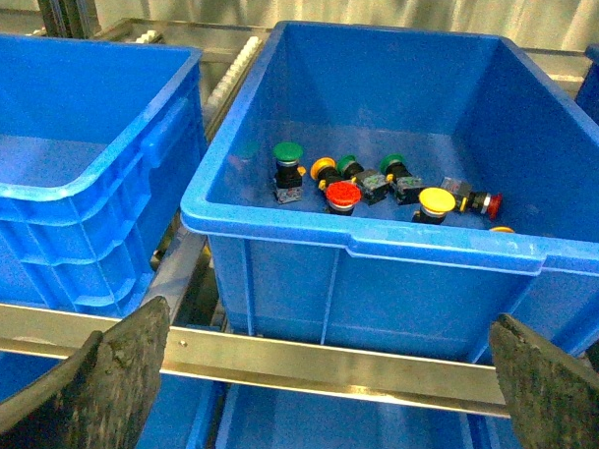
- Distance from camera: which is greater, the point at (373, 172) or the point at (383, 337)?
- The point at (373, 172).
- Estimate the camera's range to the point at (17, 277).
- 35.6 centimetres.
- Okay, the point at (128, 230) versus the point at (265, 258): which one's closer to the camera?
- The point at (265, 258).
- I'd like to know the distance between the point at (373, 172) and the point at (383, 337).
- 27.9 centimetres.
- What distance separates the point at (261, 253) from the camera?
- 29.7 centimetres.
